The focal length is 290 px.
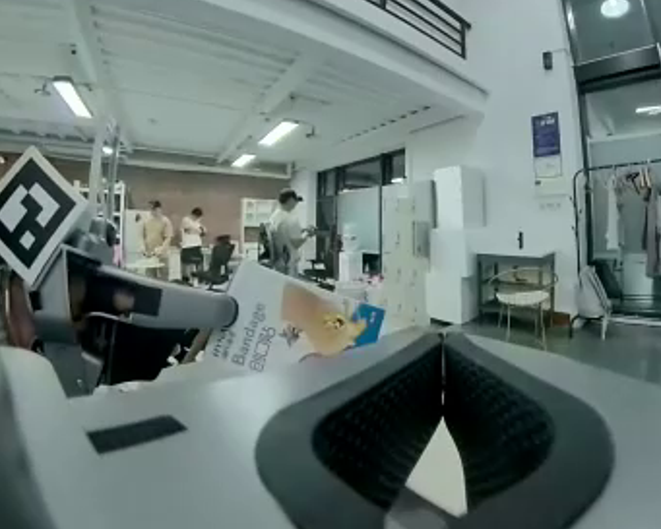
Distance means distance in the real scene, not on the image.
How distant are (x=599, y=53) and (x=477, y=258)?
8.337ft

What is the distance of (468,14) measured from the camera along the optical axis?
8.369ft

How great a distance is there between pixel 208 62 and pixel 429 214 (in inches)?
108.65

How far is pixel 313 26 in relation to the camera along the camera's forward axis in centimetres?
166.6

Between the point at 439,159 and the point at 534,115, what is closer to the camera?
the point at 534,115

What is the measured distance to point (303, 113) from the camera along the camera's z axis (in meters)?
3.771

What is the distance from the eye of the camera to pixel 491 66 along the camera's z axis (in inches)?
95.06

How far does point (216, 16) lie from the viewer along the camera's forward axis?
59.91 inches

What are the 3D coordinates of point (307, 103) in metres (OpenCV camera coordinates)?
(-0.396, -1.939, 3.433)

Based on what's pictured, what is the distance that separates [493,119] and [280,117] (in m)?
2.850

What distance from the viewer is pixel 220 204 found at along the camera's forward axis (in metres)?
6.200

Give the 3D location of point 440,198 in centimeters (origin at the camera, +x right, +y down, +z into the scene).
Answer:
(113.9, -68.3, 290.9)

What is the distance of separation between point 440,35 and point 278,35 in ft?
6.662

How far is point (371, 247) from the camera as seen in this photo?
4.968 metres

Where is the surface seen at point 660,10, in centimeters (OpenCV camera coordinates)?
(281.7, -229.2, 85.4)

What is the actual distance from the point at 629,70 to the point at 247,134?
195.98 inches

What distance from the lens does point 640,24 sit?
107.4cm

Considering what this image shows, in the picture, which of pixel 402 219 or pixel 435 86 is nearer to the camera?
pixel 435 86

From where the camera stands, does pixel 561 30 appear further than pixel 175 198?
No

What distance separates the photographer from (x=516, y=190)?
2401 mm

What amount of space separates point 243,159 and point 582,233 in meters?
5.505
